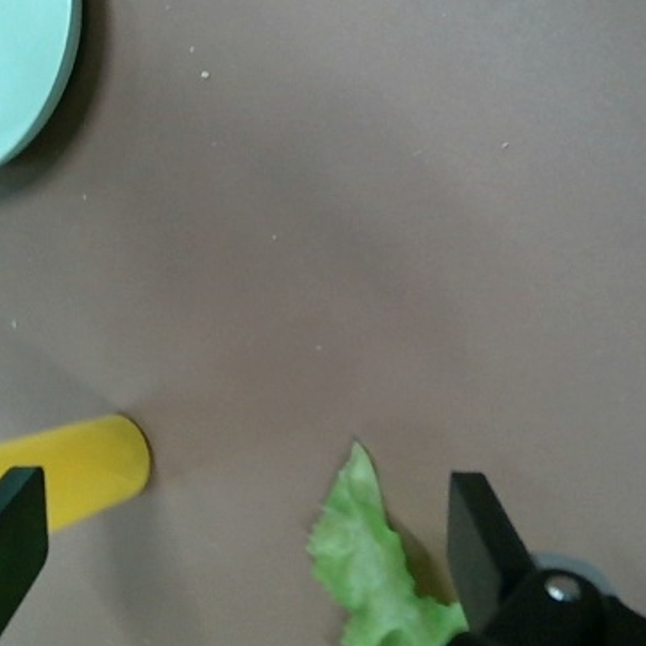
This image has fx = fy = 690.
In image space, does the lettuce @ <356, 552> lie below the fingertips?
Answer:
yes
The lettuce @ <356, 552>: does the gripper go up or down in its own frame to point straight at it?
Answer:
down
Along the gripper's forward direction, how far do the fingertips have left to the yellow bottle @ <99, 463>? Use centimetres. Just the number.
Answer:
18.3
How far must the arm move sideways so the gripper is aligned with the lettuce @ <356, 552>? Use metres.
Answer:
right: 0.039
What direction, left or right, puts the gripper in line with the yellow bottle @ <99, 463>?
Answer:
left
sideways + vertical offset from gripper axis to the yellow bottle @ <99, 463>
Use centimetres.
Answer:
left: 9.0 and down: 7.9
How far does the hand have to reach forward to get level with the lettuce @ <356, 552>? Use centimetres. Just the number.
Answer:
14.5
